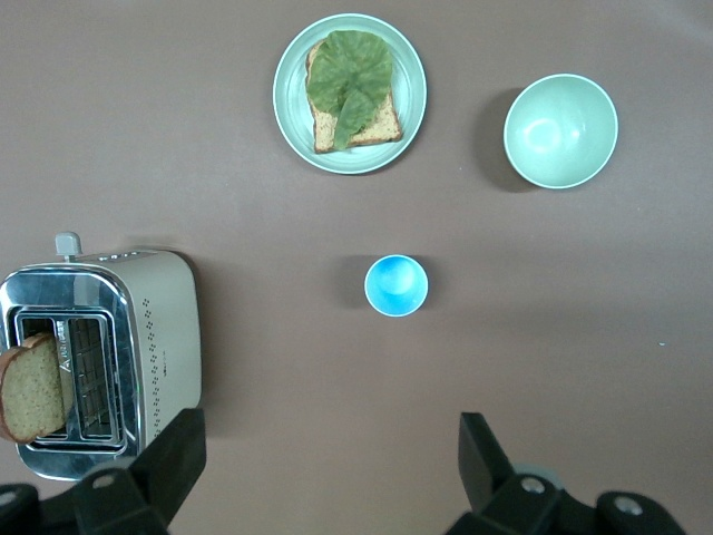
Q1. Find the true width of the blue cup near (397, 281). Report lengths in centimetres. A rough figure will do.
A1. 8 cm, roughly.

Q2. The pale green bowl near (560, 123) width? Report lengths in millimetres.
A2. Close to 132 mm.

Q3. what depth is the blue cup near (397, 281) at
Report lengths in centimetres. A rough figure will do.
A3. The depth is 60 cm.

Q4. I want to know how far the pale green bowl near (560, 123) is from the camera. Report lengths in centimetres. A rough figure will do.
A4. 56 cm.

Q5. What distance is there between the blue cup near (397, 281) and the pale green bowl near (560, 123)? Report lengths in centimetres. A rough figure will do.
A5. It's about 30 cm.

